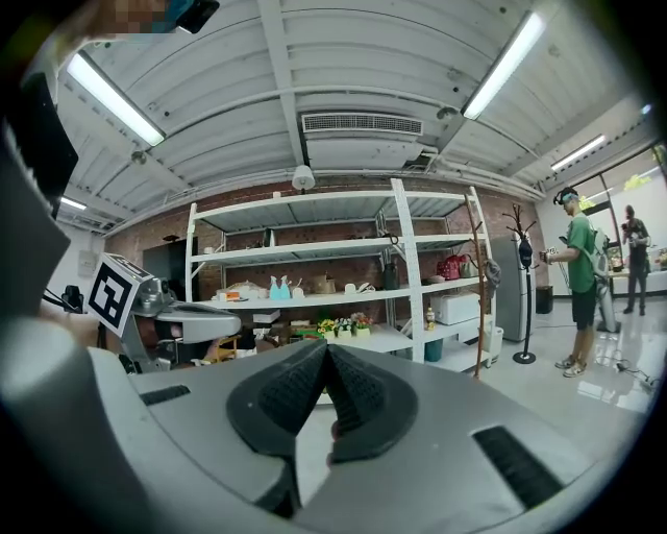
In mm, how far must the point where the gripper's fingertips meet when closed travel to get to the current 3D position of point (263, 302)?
1177

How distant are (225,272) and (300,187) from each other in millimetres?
1383

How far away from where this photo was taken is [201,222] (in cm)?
184.4

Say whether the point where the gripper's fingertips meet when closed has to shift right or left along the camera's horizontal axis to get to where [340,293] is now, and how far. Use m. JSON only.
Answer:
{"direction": "right", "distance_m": 0.082}

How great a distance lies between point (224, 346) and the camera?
1104mm

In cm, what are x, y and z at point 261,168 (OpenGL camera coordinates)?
(-103.9, 145.5, -198.5)

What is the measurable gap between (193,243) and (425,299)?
9.041 feet

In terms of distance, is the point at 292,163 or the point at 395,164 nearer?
the point at 395,164

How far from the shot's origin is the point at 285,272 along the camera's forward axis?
1807 millimetres

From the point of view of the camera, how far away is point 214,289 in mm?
1744

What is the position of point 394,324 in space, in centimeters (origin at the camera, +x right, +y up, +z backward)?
(72.6, -66.9, -168.7)

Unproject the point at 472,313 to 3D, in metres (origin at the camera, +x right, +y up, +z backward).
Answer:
(1.410, -0.464, -1.228)

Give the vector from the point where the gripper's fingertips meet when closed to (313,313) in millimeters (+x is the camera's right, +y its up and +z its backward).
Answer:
(-208, -488, -1675)

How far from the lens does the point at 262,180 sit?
6.006 feet

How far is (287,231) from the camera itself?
1.837 m

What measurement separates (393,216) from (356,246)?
968mm

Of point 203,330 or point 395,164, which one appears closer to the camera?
point 203,330

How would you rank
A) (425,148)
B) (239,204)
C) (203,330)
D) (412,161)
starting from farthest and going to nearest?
(412,161)
(425,148)
(239,204)
(203,330)

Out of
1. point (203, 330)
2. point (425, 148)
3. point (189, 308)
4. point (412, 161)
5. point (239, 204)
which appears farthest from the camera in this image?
point (412, 161)

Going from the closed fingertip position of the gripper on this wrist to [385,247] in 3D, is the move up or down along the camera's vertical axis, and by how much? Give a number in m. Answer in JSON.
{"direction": "up", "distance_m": 0.238}

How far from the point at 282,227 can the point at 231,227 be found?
2.046 ft

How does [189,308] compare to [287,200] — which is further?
[287,200]

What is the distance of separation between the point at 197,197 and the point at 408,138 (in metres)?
2.913

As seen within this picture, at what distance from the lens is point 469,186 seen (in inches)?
79.74

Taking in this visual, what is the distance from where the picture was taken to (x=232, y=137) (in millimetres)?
1347

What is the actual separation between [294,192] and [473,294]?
2.351m

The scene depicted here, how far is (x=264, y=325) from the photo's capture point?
4.786ft
